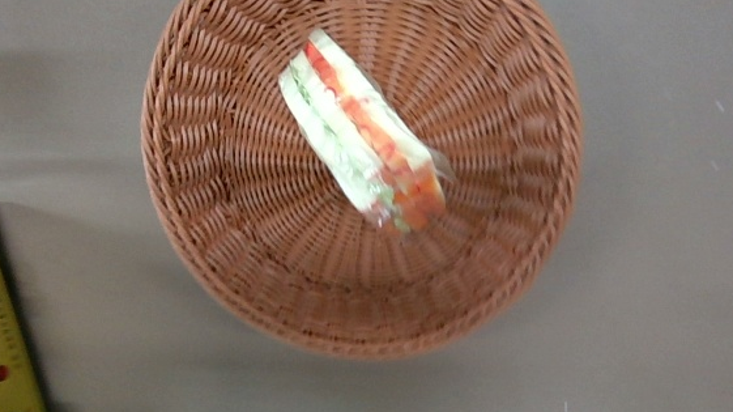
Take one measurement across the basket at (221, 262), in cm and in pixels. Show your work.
Actual span ≈ 28.9 cm
Edge pixels: (144, 151), (580, 151)
Span in pixels = 580 - 144 = 436 px
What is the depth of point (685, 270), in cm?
40.9
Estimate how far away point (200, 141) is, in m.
0.365
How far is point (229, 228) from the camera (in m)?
0.392
